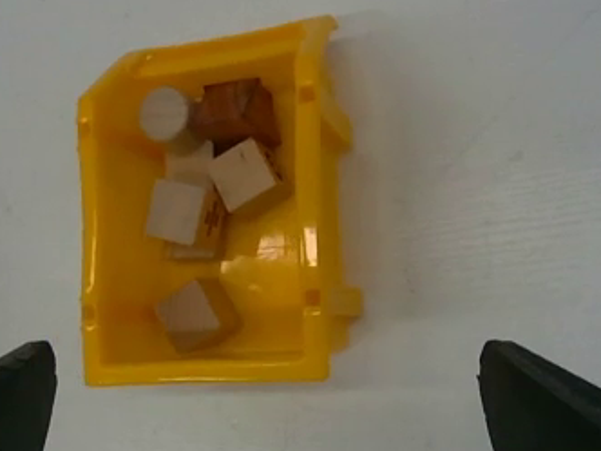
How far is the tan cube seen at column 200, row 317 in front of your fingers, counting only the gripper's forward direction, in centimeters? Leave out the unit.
12.4
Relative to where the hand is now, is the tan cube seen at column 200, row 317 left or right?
left
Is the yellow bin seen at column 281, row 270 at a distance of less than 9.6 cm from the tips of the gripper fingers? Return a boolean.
False
